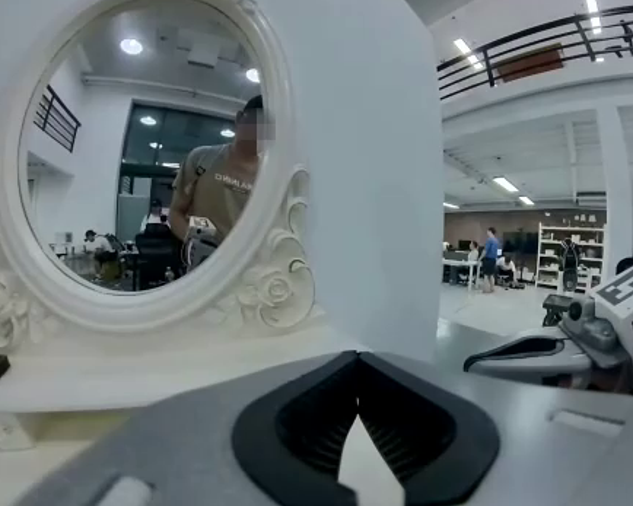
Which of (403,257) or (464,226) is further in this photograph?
(464,226)

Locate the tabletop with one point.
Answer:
(153, 378)

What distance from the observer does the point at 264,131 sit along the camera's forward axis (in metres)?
0.39

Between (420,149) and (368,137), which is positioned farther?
(420,149)

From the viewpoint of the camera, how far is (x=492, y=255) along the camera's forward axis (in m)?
4.03

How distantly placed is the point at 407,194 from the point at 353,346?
0.48 meters

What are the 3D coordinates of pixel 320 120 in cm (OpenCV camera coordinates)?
(0.0, -30.0, 45.4)

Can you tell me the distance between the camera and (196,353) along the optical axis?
34.9 cm

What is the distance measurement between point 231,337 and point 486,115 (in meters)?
3.26

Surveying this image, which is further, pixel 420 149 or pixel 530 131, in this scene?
pixel 530 131

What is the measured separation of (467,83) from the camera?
2.16m

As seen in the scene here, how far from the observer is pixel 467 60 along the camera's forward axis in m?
2.05

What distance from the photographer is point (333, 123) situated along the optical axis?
1.544 feet

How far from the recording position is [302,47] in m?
0.40

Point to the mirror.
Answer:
[153, 166]

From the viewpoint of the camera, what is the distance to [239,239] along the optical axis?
37.0cm

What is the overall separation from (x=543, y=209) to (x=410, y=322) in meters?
6.28

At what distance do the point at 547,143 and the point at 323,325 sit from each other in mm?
3874

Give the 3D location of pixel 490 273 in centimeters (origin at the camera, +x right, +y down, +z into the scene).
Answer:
(397.3, 51.4, 408.8)
